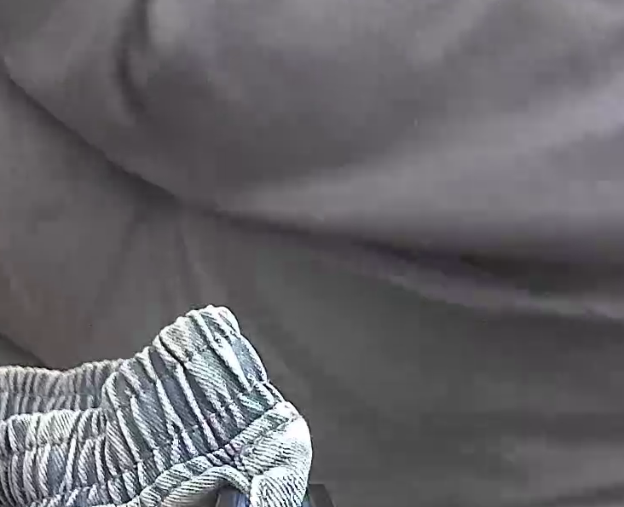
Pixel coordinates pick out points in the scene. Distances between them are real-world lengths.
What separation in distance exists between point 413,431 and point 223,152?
18.5 cm

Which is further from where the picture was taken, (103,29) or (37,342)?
(37,342)

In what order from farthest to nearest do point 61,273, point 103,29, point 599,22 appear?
point 61,273 → point 103,29 → point 599,22

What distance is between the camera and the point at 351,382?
351mm

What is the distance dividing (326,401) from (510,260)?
13.6 cm

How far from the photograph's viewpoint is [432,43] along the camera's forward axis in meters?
0.286

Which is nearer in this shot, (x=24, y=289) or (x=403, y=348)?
(x=403, y=348)

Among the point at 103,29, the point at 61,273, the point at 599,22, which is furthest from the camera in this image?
the point at 61,273

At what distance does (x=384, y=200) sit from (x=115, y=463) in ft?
0.699

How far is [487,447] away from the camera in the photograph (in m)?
0.330

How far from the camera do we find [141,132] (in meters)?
0.355

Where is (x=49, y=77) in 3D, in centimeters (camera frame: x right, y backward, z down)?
(-15.2, -34.7, -10.8)

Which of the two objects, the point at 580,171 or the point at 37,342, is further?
the point at 37,342

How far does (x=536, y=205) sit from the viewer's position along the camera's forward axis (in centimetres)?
28.3

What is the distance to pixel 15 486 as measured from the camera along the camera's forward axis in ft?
0.426

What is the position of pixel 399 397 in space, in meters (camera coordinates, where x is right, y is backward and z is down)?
(0.048, -0.343, 0.078)

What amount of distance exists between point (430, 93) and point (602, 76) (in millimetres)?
83

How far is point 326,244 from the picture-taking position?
0.336 metres

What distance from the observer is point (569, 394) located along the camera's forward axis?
0.308m

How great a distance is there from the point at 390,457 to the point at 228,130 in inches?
8.02

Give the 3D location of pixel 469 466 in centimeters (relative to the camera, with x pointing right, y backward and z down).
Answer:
(8.9, -33.6, 11.6)

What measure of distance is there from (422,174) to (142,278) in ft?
0.619

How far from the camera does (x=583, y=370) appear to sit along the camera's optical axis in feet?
0.991
